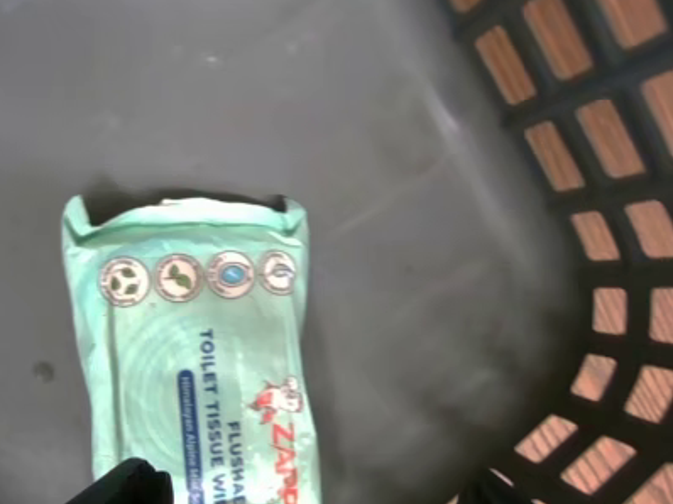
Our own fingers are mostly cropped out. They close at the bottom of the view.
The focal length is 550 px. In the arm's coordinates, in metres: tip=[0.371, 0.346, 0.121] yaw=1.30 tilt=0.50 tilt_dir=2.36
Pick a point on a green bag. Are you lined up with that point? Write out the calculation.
Green bag: pixel (190, 269)
Where the gripper would land: (245, 406)
Offset right in the image ≈ -0.015 m
Offset up in the image ≈ 0.039 m
Image right, in the arm's axes = (cos(yaw), sin(yaw)) = (cos(1.30), sin(1.30)) = (0.267, 0.964)
Image up, in the arm's axes = (-sin(yaw), cos(yaw)) = (-0.964, 0.267)
Move = offset right × image right + offset up × image up = -0.015 × (0.267, 0.964) + 0.039 × (-0.964, 0.267) = (-0.042, -0.004) m
Target = tip + move = (0.371, 0.346) + (-0.042, -0.004) = (0.329, 0.342) m
Distance to move = √((-0.042)² + (-0.004)²) = 0.042 m
Lined up (within 0.02 m)? 0.042 ≥ 0.02, so no
